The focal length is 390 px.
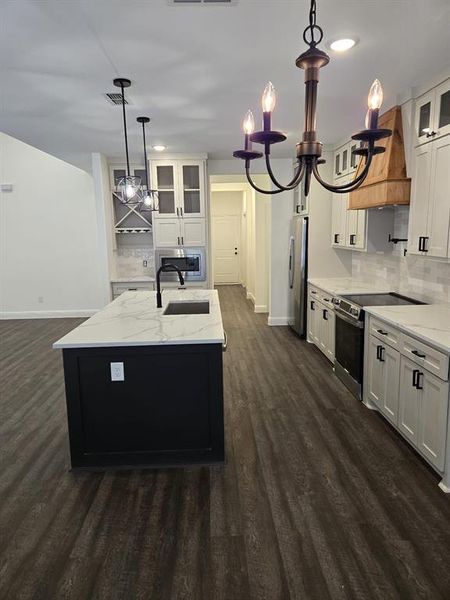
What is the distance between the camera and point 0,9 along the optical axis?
1.97 m

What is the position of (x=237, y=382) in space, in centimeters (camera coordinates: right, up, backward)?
(13, -86, -408)

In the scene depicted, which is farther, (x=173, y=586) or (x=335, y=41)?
(x=335, y=41)

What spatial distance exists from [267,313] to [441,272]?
4129 mm

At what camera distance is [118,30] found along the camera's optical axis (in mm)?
2199

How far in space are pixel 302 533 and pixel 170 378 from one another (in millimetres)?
1166

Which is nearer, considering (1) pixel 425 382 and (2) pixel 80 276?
(1) pixel 425 382

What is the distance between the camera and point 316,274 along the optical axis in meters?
5.55

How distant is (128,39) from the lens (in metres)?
2.30

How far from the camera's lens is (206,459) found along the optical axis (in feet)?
8.72

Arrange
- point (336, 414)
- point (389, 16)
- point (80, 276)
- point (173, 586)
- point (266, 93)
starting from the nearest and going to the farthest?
point (266, 93), point (173, 586), point (389, 16), point (336, 414), point (80, 276)

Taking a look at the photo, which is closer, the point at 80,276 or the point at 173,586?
the point at 173,586

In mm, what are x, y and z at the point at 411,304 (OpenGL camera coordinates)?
(1677, -40, -3514)

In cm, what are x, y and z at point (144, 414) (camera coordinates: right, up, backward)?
(-54, -76, -260)

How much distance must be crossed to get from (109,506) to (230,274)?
9.28m

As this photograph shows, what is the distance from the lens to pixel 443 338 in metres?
2.35

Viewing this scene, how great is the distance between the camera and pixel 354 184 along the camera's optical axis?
1.61 meters

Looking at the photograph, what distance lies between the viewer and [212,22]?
2125 mm

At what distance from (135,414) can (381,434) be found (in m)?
1.88

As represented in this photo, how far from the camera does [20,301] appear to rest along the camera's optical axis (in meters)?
7.21

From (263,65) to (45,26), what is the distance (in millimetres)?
1356

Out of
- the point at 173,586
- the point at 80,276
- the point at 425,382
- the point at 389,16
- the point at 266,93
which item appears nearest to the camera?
the point at 266,93

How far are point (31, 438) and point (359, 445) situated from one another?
2517mm
